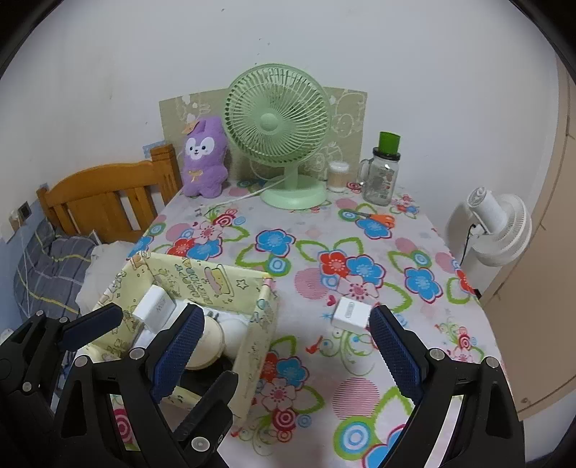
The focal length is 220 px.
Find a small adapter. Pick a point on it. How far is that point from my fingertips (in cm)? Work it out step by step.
Where the fingertips would meet: at (287, 307), depth ≈ 12.9 cm
Small adapter: at (351, 312), depth ≈ 27.5 cm
Forward = object depth - fingertip depth = 27.5 - 12.9 = 14.6 cm
Right of the fingertips ≈ 8.5 cm
Down from the fingertips ≈ 5.0 cm
Straight-line distance = √(forward² + right² + down²) = √(14.6² + 8.5² + 5.0²) = 17.6 cm
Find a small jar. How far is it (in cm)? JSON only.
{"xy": [338, 176], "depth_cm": 55.9}
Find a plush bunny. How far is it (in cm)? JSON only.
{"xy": [204, 158], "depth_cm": 50.8}
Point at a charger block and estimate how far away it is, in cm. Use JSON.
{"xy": [154, 307], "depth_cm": 25.0}
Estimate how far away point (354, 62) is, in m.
0.409
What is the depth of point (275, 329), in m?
0.285
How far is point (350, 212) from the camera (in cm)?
50.5
